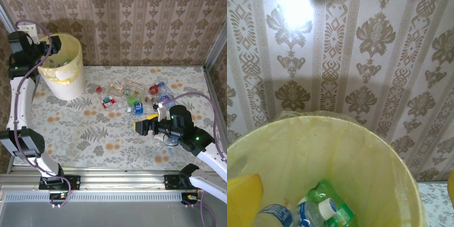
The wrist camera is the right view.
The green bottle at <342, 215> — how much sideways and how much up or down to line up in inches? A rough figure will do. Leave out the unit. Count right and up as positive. (-1, -10)
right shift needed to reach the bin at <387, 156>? yes
